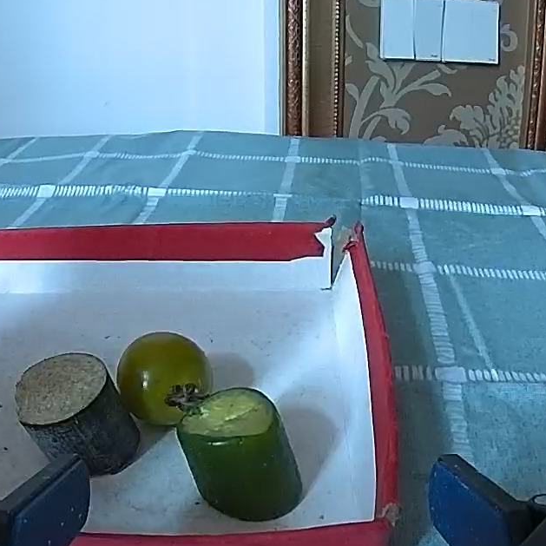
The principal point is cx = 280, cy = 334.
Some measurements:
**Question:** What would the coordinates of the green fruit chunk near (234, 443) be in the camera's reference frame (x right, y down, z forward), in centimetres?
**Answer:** (-0.7, 3.8, 18.2)

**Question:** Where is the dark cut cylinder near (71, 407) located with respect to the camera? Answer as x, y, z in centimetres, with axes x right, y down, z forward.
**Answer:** (-5.9, 3.0, 19.6)

